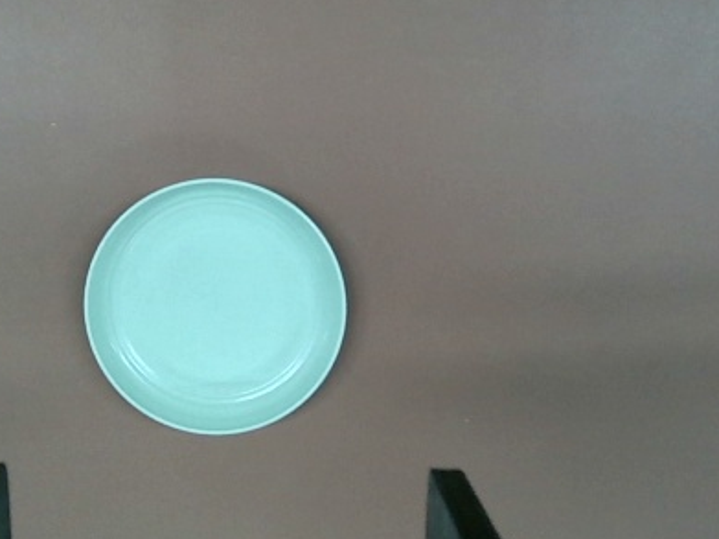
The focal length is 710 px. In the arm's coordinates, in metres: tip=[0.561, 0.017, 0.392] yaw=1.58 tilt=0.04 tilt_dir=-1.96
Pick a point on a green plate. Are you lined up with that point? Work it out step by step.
Green plate: pixel (214, 306)
Spot straight below the gripper: (272, 253)
Offset right in the image: about -0.046 m
Offset up in the image: about -0.043 m
Image right, in the arm's axes = (cos(yaw), sin(yaw)) = (cos(1.58), sin(1.58)) = (-0.009, 1.000)
Image up, in the arm's axes = (-sin(yaw), cos(yaw)) = (-1.000, -0.009)
Move = offset right * image right + offset up * image up = -0.046 * (-0.009, 1.000) + (-0.043) * (-1.000, -0.009) = (0.043, -0.046) m
Goal = tip + move = (0.561, 0.017) + (0.043, -0.046) = (0.604, -0.029) m
Length of the move = sqrt(0.043^2 + (-0.046)^2) = 0.063 m
Lined up (within 0.02 m)? 0.063 >= 0.02, so no
